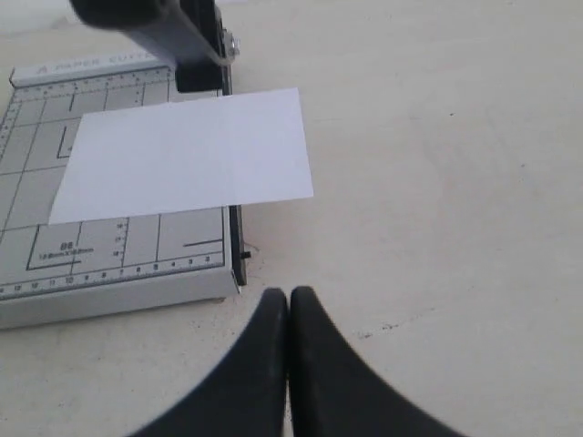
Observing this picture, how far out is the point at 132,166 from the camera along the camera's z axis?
0.310 m

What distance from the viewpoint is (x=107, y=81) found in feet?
1.213

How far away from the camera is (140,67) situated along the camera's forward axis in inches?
14.74

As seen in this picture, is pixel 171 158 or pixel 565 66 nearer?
pixel 171 158

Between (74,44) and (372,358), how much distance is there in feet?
1.424

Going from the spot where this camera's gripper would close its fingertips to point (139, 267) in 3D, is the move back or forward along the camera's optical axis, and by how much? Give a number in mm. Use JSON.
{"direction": "forward", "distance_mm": 138}

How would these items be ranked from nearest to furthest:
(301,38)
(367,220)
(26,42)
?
(367,220) → (301,38) → (26,42)

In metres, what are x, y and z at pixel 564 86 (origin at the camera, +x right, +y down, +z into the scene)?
(0.224, -0.094, 0.370)

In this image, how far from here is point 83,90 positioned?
0.365 metres

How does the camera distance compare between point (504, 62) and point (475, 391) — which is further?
point (504, 62)

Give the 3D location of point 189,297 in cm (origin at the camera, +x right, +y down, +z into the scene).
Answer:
(-6.1, 5.8, 27.1)

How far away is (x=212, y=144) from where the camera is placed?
317 mm

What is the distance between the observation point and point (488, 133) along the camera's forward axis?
1.134 ft

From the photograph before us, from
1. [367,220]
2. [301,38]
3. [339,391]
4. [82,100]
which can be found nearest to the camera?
[339,391]

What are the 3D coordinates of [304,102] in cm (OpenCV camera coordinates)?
(1.2, -8.5, 38.8)

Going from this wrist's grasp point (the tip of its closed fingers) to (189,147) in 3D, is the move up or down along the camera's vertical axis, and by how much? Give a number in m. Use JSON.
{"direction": "up", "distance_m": 0.069}

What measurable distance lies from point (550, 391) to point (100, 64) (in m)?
0.386

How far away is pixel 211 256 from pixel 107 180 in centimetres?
10.0

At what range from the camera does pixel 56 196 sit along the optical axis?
29.8 cm

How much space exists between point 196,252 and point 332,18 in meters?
0.312

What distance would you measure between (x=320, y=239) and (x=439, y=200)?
88mm

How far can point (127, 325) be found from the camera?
27.7 cm

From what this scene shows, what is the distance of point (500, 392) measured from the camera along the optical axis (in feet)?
0.772

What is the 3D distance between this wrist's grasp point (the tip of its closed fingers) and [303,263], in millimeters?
172

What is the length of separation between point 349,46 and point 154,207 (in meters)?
0.254

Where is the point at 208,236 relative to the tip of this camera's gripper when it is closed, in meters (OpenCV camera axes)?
(-0.048, -0.011, 0.148)

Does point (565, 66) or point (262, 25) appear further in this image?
point (262, 25)
